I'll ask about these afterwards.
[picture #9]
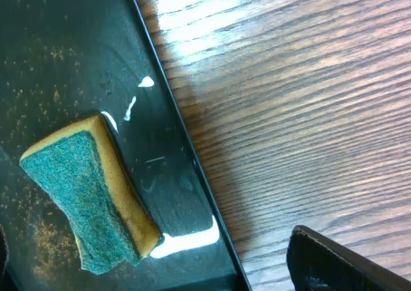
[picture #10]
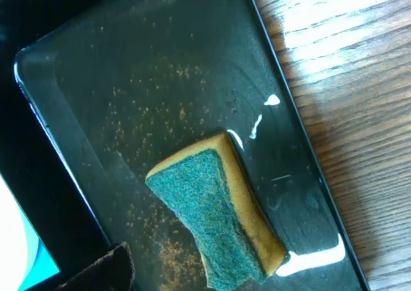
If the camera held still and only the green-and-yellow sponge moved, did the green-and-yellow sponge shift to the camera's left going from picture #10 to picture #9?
yes
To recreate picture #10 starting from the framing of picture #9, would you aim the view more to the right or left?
left
